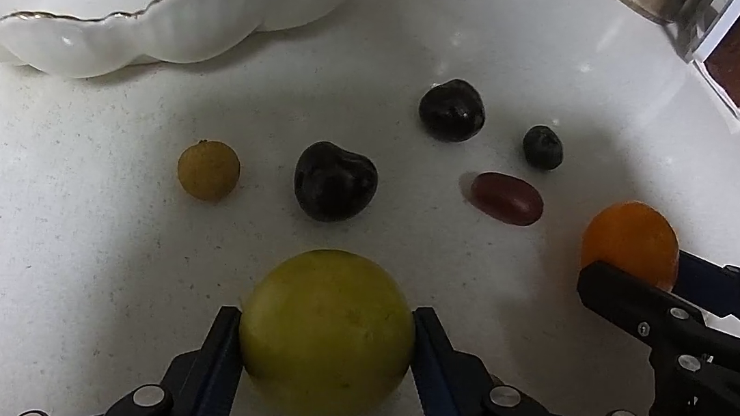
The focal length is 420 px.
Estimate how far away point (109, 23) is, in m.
0.114
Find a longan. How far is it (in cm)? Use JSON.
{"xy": [208, 170], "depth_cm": 14.4}
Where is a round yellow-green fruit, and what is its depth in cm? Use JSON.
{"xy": [323, 353], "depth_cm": 9.0}
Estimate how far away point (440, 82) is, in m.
0.201
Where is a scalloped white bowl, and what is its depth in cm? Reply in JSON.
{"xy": [167, 13], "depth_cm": 11.7}
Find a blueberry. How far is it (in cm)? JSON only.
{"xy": [543, 148], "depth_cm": 17.5}
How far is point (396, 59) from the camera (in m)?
0.205
